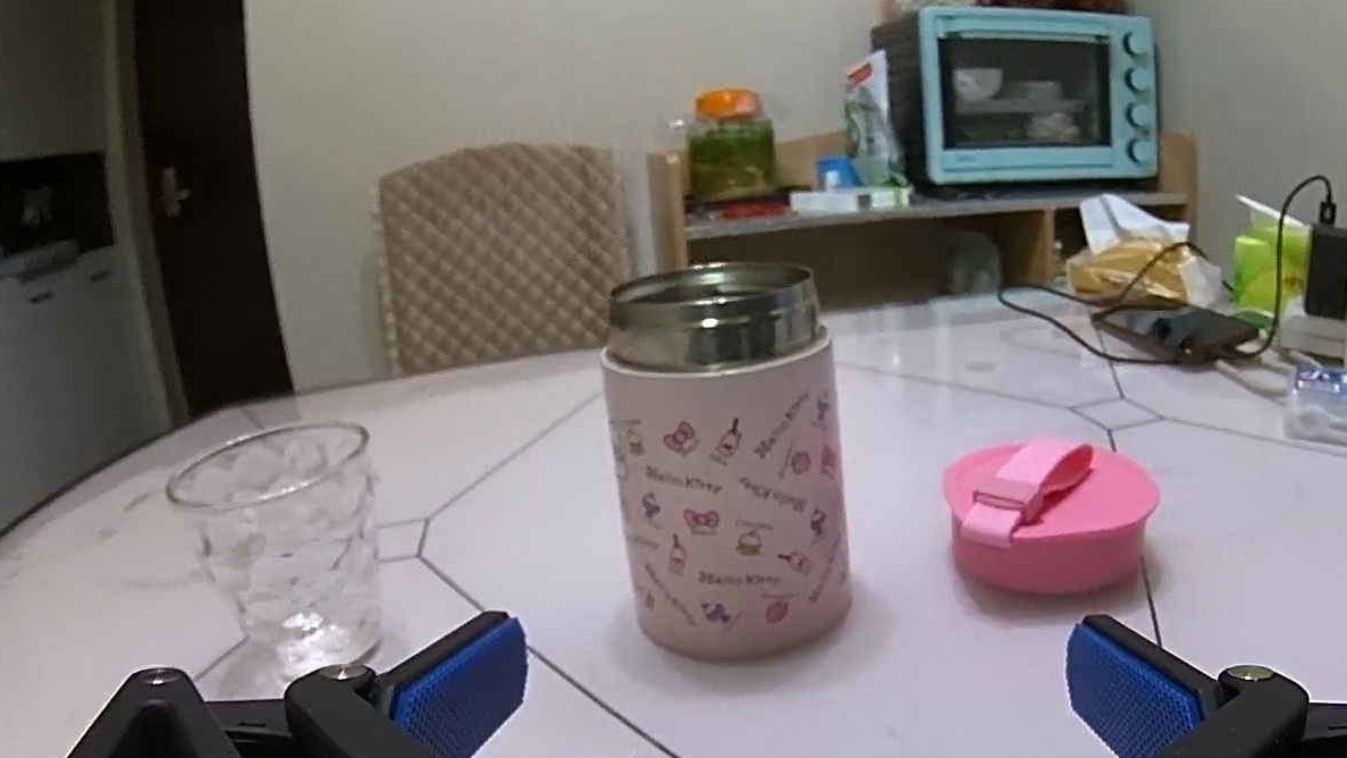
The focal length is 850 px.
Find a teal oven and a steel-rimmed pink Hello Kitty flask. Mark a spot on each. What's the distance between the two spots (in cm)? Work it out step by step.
Teal oven: at (996, 98), depth: about 128.1 cm
Steel-rimmed pink Hello Kitty flask: at (720, 375), depth: about 26.6 cm
Difference in the image plane: about 60.7 cm
Depth difference = 128.1 - 26.6 = 101.5 cm
Distance = sqrt(difference in the image plane^2 + depth difference^2) = sqrt(60.7^2 + 101.5^2) = 118.3 cm
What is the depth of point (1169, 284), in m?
0.714
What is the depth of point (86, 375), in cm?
200.9
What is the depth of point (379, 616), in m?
0.312
